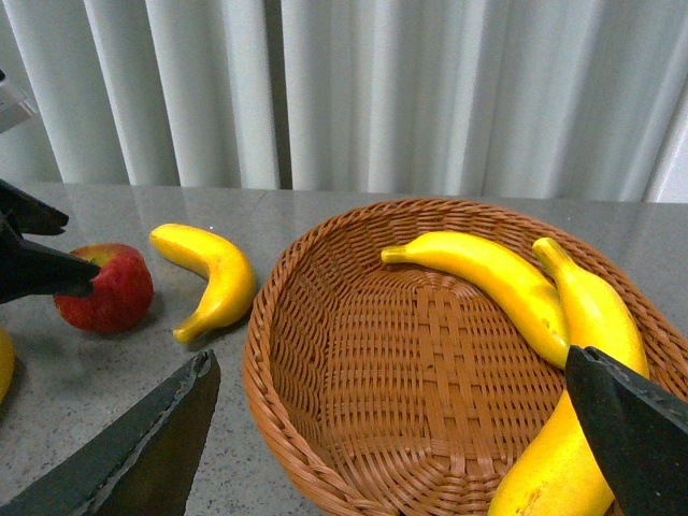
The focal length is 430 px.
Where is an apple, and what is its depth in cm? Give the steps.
Position in the image: (118, 303)
Endpoints: (103, 243), (103, 332)
Size in pixels = 332 - 243 = 89 px
Physical size ≈ 7.2 cm
Distance from the camera = focal length · physical size / size in pixels = 430 · 7.2 / 89 = 34.8 cm
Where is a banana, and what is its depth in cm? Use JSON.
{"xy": [201, 252], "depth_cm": 39.4}
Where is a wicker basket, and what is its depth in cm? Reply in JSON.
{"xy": [398, 392], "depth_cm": 28.3}
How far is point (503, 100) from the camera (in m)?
0.585
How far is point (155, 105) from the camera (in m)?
0.616
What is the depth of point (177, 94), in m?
0.585
